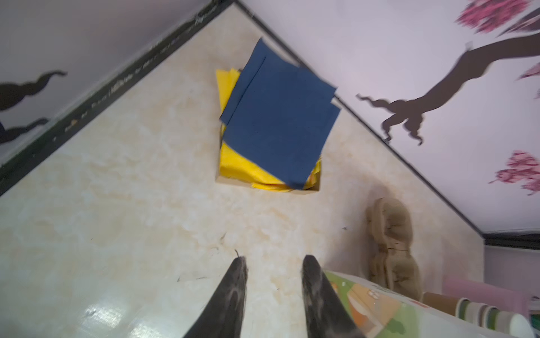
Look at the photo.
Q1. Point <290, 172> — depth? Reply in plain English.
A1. Point <290, 172> appears at a camera distance of 39.1 cm.

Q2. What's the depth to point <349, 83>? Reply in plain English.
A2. From where the picture was taken, point <349, 83> is about 54.8 cm away.

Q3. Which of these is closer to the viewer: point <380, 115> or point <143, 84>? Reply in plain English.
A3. The nearer to the camera, of point <380, 115> and point <143, 84>, is point <143, 84>.

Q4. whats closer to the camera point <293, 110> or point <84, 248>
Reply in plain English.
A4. Of point <293, 110> and point <84, 248>, the shallower in depth is point <84, 248>.

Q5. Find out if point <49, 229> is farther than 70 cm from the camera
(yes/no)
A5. No.

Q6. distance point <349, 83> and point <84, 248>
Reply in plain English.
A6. The actual distance between point <349, 83> and point <84, 248> is close to 65.8 cm.

